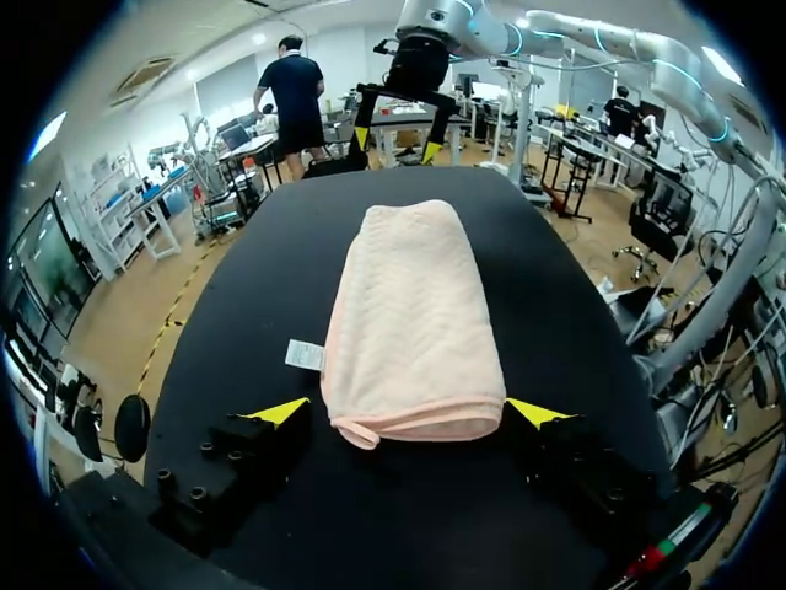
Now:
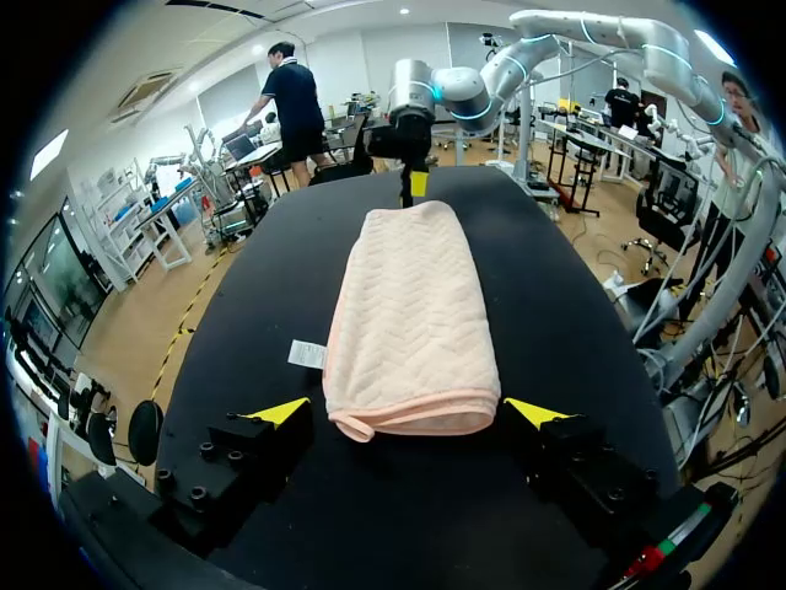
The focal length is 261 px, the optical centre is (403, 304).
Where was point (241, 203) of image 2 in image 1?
[233, 194]
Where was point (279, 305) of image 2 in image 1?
[274, 301]
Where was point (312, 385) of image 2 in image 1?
[310, 385]
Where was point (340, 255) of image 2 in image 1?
[338, 251]
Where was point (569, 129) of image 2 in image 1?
[566, 135]
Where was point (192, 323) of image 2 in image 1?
[180, 316]
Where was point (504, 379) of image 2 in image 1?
[507, 382]
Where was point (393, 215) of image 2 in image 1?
[394, 213]
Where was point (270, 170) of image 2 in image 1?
[264, 161]
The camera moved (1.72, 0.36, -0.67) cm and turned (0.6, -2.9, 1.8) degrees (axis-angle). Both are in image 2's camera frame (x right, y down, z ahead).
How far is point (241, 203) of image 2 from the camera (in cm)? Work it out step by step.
Match in image 1: (233, 194)
Lens distortion: too large to triangulate
Estimated depth ≈ 189.9 cm
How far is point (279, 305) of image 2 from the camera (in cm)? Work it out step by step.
Match in image 1: (274, 301)
Lens distortion: too large to triangulate
Estimated depth ≈ 35.5 cm
